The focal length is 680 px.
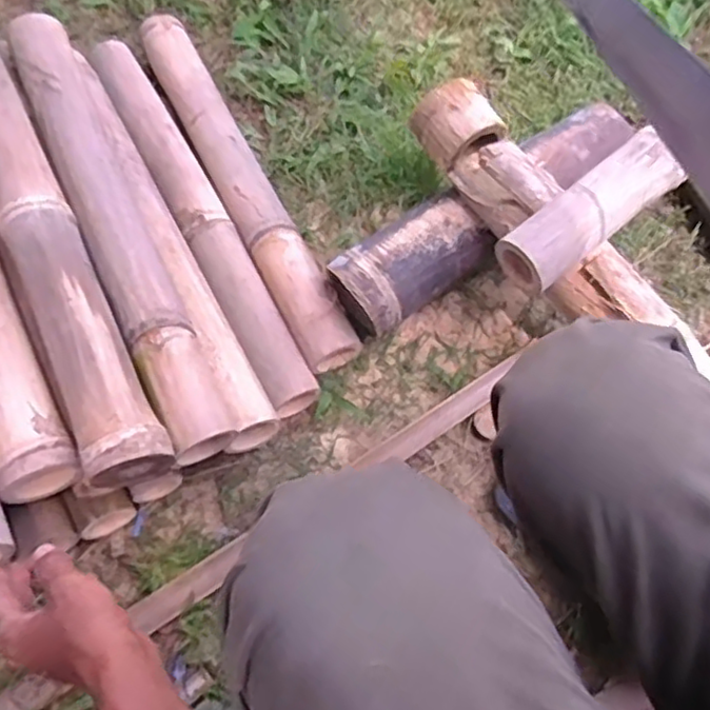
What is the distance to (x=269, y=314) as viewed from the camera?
2.611 feet

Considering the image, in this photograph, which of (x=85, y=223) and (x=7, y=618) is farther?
(x=85, y=223)

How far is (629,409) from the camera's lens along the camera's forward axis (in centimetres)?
29.8

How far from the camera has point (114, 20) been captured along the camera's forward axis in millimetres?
1082

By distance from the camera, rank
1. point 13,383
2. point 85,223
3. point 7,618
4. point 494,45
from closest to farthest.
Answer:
1. point 7,618
2. point 13,383
3. point 85,223
4. point 494,45

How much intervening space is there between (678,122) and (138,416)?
519mm

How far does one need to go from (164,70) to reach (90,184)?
0.300 metres

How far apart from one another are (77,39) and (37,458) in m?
0.752

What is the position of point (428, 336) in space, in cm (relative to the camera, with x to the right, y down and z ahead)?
(9.1, -2.3, 82.4)

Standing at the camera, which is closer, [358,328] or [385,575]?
[385,575]

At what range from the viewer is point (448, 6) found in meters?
1.063

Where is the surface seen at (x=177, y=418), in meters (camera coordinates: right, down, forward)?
(-0.163, 0.058, 0.667)

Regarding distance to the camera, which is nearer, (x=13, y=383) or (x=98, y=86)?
(x=13, y=383)

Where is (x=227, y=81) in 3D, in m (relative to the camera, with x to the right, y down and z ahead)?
(-0.185, -0.405, 1.015)

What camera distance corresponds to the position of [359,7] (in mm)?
1065

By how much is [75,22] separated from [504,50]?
67.0cm

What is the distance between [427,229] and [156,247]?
30.1 cm

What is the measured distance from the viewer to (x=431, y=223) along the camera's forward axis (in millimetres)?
771

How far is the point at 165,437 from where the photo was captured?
2.101 feet

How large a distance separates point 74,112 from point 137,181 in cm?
10.1

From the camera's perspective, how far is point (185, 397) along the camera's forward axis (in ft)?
2.209

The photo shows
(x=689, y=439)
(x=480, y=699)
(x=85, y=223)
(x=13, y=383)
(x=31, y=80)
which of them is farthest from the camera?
(x=31, y=80)

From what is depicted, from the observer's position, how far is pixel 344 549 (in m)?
0.256
